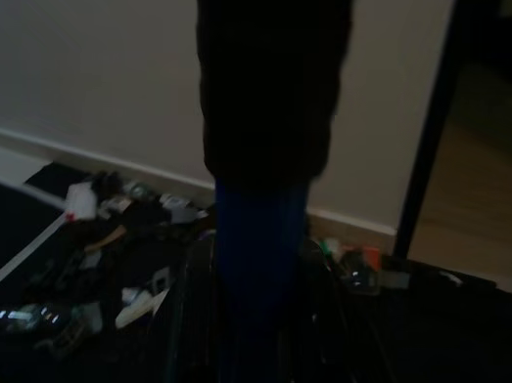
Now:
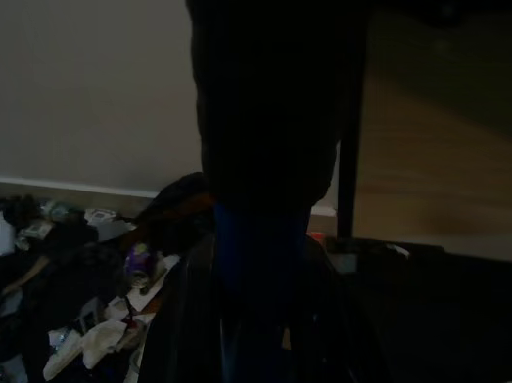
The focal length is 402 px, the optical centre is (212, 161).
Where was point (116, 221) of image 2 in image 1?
[188, 207]
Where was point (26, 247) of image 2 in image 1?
[107, 216]
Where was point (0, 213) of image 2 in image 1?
[86, 184]
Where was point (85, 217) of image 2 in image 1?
[161, 200]
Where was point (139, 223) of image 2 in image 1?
[210, 212]
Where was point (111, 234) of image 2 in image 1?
[183, 218]
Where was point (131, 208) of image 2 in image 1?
[204, 199]
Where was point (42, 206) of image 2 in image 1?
[125, 184]
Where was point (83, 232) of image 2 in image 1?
[158, 213]
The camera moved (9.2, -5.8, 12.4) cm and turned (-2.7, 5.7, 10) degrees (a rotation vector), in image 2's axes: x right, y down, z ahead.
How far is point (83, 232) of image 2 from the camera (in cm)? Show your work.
Match in image 1: (158, 213)
Lens distortion: small
With the camera's turn undone = (158, 213) rotated by (2.7, -5.7, -10) degrees = (126, 207)
Parallax in x = 126 - 83 = 43 px
Pixels from centre = 126 - 212 = -86 px
Depth = (focal length * move right - pixels from centre * move ahead) / parallax = (402 * 9.2 - (-86) * 12.4) / 43 = (3698.4 - (-1066.4)) / 43 = 4764.8 / 43 = 110.8 cm
